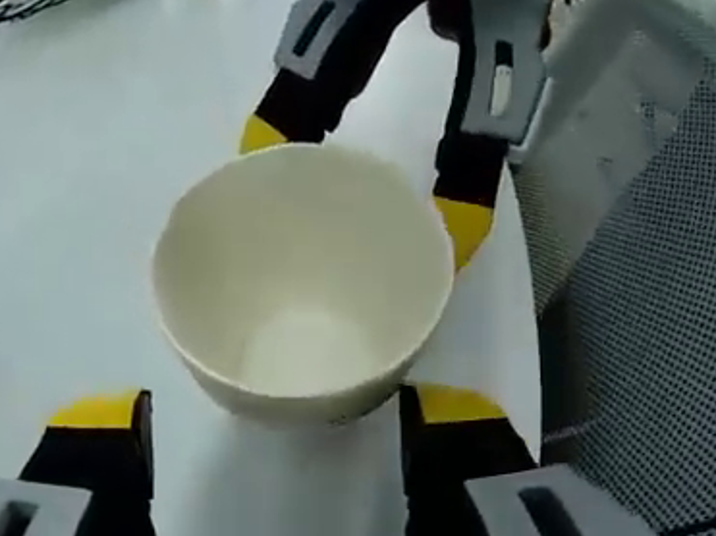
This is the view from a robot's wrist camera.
Q: Less than 30 cm from the camera: is that where the spot at <537, 99> is? Format: JSON
A: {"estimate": true}
Q: In three-dimensional space, how far apart are the spot at <570, 118> and the spot at <603, 170>, in centimetres? Round it. Format: JSON
A: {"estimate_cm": 6}
Q: In terms of depth, which comes first from the camera: the spot at <603, 170> or the spot at <56, 114>? Format: JSON
A: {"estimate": "spot at <603, 170>"}
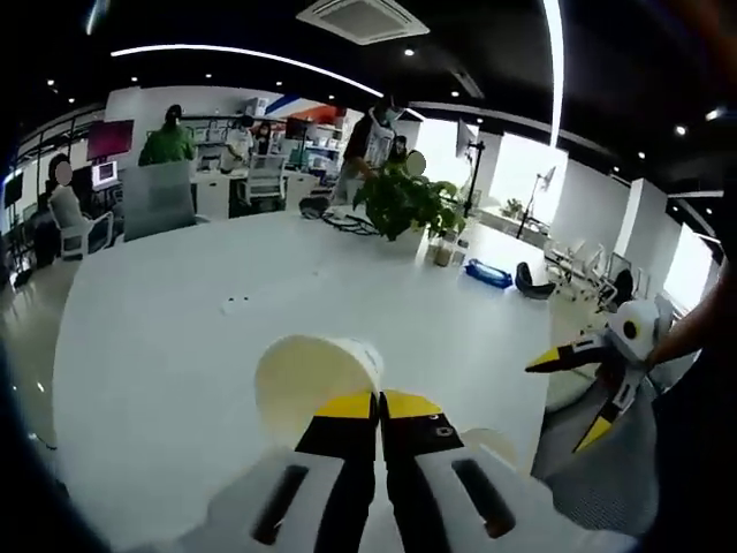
Q: Less than 630 cm from the camera: is that where the spot at <481, 80> is? Format: JSON
A: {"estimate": true}
Q: In three-dimensional space, how far apart are the spot at <502, 354> and the spot at <481, 80>, in centimetres? Round it. Format: JSON
A: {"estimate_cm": 466}
Q: In terms of depth, which comes first from the camera: the spot at <352, 144> or the spot at <468, 196>? Format: JSON
A: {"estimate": "spot at <352, 144>"}
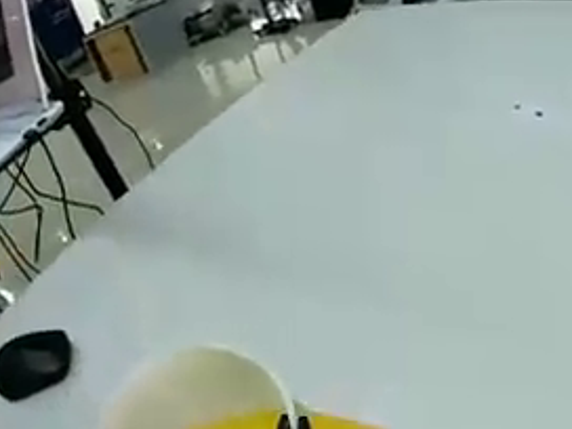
Q: Less than 41 cm from the camera: is that where the spot at <333, 135> is? Format: JSON
A: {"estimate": false}
Q: In three-dimensional space, how far apart are the spot at <249, 26> and the spot at <453, 427>, in centimetres? Round it. Format: JSON
A: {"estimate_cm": 513}
Q: In terms of depth, which comes first from the camera: the spot at <453, 427> or the spot at <554, 217>? Format: JSON
A: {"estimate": "spot at <453, 427>"}
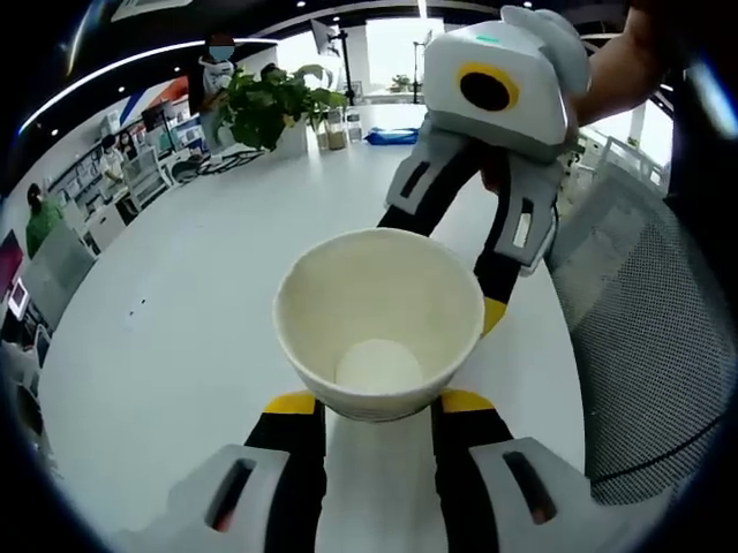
Q: Less than 30 cm from the camera: is that where the spot at <502, 416> is? Format: JSON
A: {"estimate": true}
Q: In three-dimensional space, how far apart are the spot at <527, 332> and the spot at <407, 283>, in centimetres? Round it. Format: JSON
A: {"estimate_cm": 17}
Q: In terms of depth, which comes first from the camera: the spot at <407, 283> or the spot at <527, 332>? Format: JSON
A: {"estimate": "spot at <407, 283>"}
